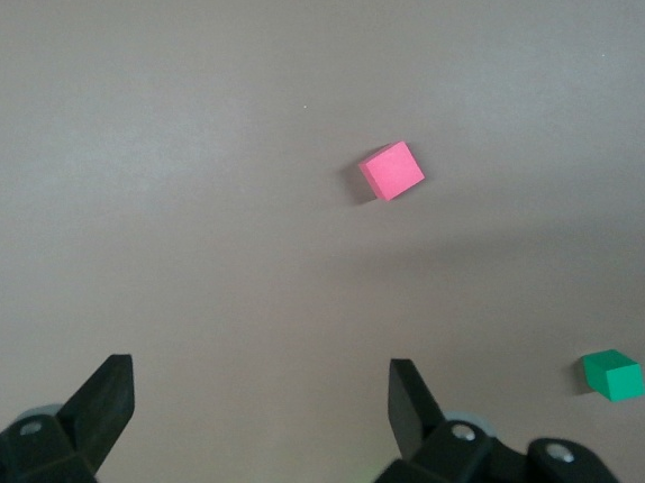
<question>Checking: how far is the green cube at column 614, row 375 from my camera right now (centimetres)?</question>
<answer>I'd estimate 62.2 centimetres.</answer>
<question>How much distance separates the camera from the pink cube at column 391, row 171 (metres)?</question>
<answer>About 0.580 metres.</answer>
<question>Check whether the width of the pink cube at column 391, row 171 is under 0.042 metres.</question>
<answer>No.</answer>
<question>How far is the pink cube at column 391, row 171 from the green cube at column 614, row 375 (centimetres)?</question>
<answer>About 44.2 centimetres.</answer>
